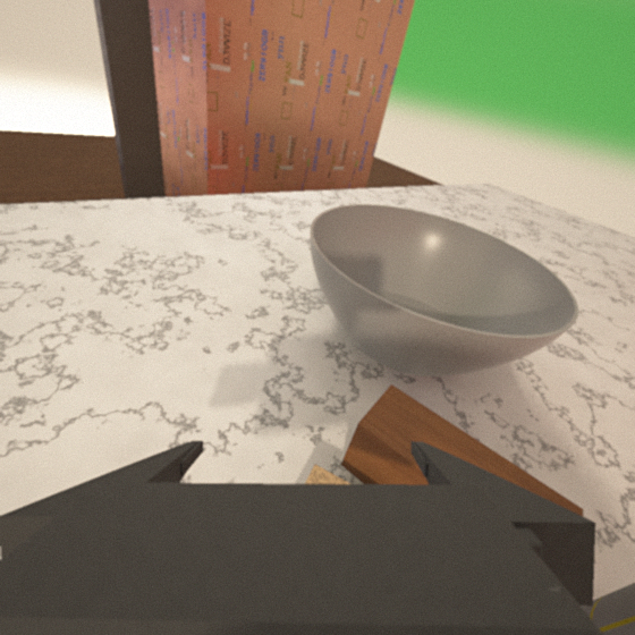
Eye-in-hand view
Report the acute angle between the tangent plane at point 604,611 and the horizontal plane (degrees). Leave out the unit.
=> 90
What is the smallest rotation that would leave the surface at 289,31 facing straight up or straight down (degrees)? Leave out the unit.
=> 90
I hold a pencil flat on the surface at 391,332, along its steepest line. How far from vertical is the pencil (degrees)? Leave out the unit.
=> 21
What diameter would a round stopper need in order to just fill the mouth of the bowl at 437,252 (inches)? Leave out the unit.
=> 9.4
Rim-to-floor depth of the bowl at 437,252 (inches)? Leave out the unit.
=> 3.6
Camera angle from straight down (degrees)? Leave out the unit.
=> 54
